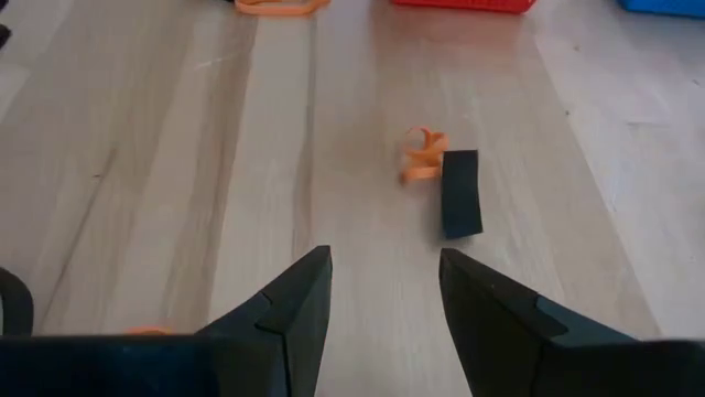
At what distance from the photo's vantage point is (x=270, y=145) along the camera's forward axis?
0.224 meters

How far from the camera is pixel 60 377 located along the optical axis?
1.38 inches

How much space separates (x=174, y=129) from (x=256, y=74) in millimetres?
70

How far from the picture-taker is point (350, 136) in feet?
0.769

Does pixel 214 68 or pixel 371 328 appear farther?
pixel 214 68

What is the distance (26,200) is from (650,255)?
0.356m

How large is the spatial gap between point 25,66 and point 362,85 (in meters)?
0.226

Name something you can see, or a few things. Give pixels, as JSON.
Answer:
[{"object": "small curly orange rubber band", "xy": [420, 157]}, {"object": "black rubber band", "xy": [461, 193]}]

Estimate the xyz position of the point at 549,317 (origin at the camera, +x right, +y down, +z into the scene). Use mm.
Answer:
(36, 22, 65)

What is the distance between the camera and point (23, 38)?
9.75 inches

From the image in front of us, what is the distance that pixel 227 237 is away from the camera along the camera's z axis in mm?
191

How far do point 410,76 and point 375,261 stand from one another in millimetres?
151

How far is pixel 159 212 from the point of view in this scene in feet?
0.635

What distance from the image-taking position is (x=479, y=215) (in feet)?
0.637

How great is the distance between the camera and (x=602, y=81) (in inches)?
11.48

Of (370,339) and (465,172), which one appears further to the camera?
(465,172)

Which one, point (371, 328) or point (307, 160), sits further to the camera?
point (307, 160)

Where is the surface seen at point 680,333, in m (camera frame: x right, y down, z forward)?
(0.175, 0.071, 0.190)
